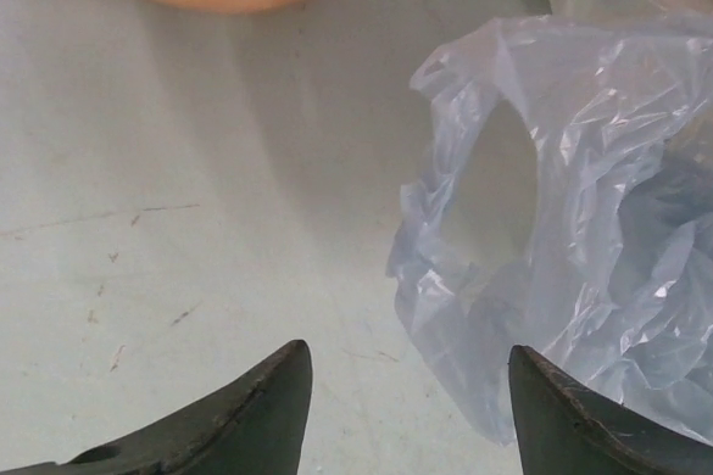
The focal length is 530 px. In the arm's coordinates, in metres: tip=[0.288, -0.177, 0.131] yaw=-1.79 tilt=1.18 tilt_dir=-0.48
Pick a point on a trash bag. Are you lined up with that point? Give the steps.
Trash bag: pixel (705, 289)
Where the gripper would land if lowered vertically: (269, 380)
Offset right in the picture ≈ 0.116 m
Offset up in the picture ≈ 0.029 m
Picture right, in the arm's axes = (cos(yaw), sin(yaw)) = (cos(-1.79), sin(-1.79)) = (-0.217, -0.976)
Picture up, in the arm's axes = (-sin(yaw), cos(yaw)) = (0.976, -0.217)
Move = offset right · picture right + offset up · picture up = 0.116 · (-0.217, -0.976) + 0.029 · (0.976, -0.217) = (0.003, -0.120) m
Target = tip + move = (0.288, -0.177) + (0.003, -0.120) = (0.291, -0.297) m
Distance to move = √(0.003² + (-0.120)²) = 0.120 m
Lined up (within 0.02 m)? 0.120 ≥ 0.02, so no
